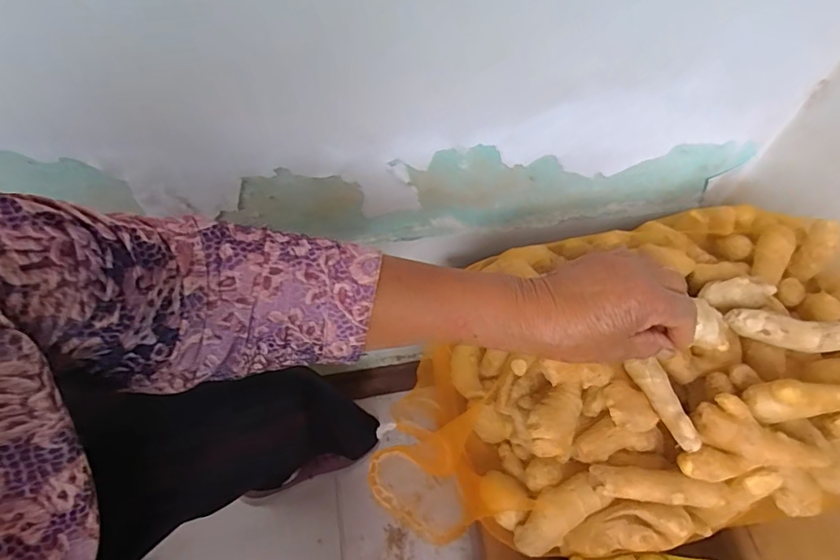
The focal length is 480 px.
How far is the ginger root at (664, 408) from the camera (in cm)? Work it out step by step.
Opposite edges: (635, 359), (699, 449)
Real size: about 8.7 cm
Apparent size = sqrt((699 - 635)^2 + (449 - 359)^2) = 110 px
Depth = focal length * real size / apparent size = 480 * 8.7 / 110 = 38.0 cm
